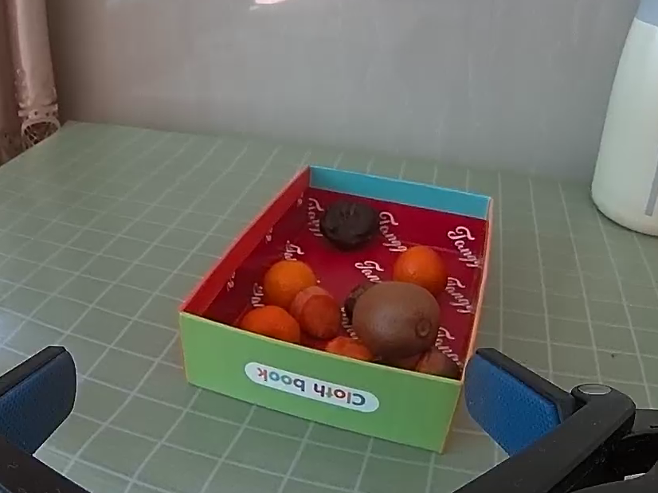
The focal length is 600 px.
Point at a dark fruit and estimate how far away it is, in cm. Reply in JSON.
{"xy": [350, 224], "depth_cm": 49.2}
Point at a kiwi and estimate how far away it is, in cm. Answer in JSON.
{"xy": [393, 314], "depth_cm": 34.0}
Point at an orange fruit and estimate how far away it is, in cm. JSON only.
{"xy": [421, 264], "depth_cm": 41.6}
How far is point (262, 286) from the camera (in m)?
0.414
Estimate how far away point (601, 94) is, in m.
0.593
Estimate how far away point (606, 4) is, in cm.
55.3
